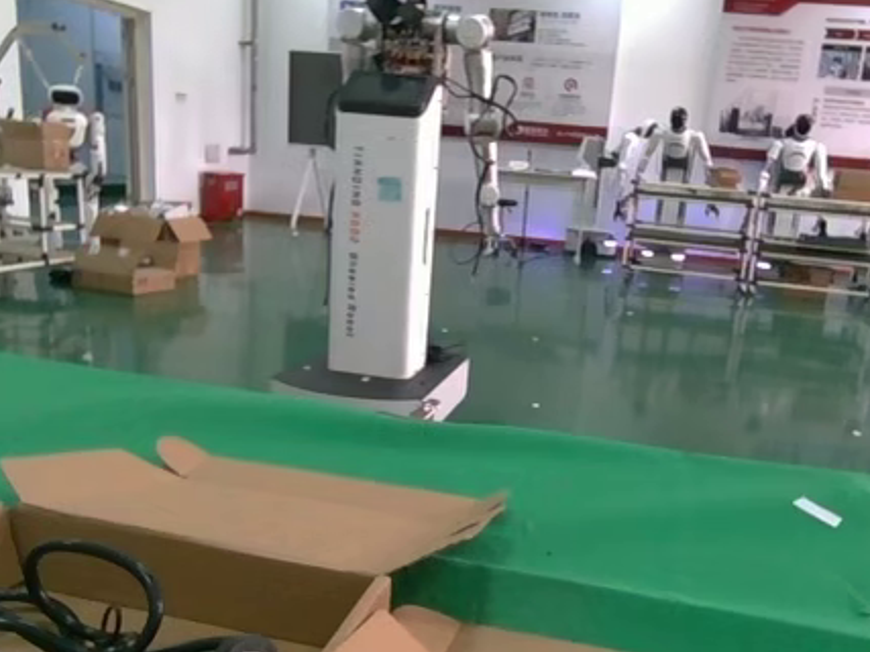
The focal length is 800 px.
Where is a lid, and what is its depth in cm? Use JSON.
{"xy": [292, 514], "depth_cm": 58.2}
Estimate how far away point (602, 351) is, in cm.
412.9
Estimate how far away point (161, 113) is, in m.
6.168
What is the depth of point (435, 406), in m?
2.675
